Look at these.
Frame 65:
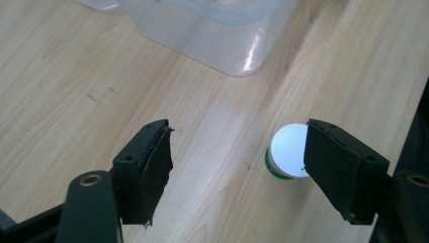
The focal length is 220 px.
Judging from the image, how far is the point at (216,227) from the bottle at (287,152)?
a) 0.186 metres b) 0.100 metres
b
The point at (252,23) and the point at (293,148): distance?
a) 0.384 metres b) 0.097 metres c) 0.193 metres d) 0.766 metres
b
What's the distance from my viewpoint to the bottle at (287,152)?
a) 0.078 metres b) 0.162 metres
b
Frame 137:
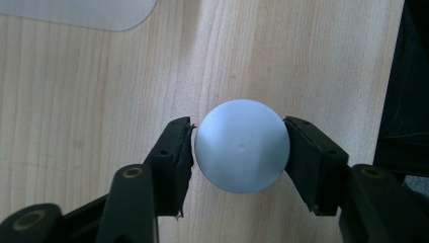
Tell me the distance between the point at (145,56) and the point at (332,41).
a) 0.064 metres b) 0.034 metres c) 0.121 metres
c
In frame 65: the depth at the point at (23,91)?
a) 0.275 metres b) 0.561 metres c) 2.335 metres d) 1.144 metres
a
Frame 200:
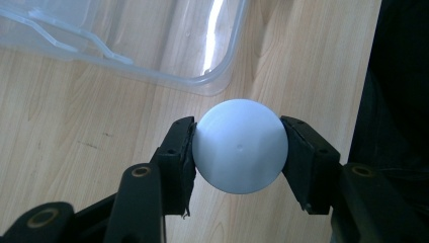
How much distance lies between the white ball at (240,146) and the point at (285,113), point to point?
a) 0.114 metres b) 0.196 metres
b
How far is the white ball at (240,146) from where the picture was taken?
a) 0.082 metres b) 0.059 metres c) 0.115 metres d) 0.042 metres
a
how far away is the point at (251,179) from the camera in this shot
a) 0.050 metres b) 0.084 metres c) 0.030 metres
b
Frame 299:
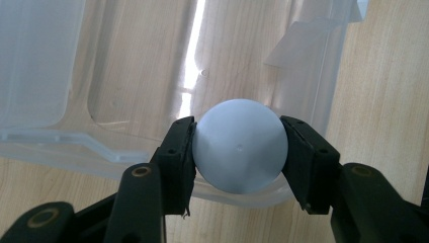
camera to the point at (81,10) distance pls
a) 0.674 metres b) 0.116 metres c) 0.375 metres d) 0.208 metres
d
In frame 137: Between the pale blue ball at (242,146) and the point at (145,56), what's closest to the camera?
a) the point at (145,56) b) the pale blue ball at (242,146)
b
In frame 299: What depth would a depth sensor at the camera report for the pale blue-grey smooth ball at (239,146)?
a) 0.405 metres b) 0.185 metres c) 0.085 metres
c
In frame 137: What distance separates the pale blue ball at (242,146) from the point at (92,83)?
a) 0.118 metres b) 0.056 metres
a
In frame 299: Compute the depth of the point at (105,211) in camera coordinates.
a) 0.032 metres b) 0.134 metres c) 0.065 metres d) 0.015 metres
c
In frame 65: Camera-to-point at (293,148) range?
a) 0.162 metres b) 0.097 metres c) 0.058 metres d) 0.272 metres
a
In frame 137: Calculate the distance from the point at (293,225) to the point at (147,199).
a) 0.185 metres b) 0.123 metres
b
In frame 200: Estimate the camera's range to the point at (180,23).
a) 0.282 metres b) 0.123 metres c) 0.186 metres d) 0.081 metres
a
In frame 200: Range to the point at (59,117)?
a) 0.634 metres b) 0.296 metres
b
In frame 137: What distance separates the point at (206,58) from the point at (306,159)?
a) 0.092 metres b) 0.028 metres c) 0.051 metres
a
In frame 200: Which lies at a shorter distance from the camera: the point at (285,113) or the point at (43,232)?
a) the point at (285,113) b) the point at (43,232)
b
